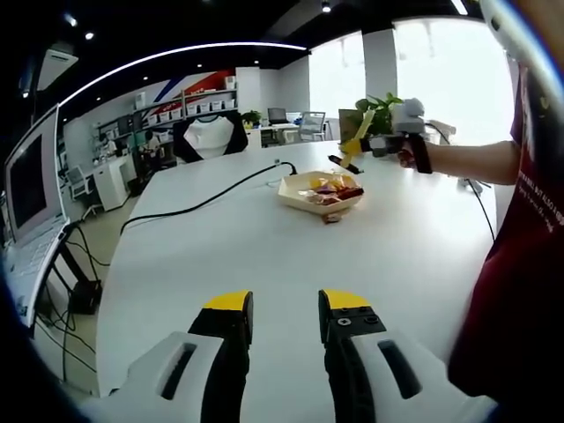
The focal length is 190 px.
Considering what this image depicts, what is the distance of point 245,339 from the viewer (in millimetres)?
69

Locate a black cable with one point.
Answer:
[203, 204]

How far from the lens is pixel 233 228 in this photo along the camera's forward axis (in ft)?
1.17

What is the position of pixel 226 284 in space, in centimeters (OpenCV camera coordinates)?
(-8.6, 10.4, 23.4)

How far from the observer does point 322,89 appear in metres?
3.20

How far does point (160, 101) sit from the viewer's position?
3.33 m

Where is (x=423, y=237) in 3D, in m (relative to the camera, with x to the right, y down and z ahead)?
(0.273, 0.056, 0.296)

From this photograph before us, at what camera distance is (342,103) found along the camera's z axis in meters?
2.91

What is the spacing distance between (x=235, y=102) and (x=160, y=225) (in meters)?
4.68

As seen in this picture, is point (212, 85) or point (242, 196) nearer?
point (242, 196)

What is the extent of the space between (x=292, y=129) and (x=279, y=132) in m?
0.26

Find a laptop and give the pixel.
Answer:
[31,189]

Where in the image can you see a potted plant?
(388, 108)

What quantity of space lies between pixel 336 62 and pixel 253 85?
2358 millimetres

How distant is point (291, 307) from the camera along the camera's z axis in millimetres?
204

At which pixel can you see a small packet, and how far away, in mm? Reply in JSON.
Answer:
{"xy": [333, 218], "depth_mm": 362}

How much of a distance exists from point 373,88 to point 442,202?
2640 mm

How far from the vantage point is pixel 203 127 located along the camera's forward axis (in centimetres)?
97.2

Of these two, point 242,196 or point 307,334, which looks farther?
point 242,196

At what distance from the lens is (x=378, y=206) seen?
0.41 meters
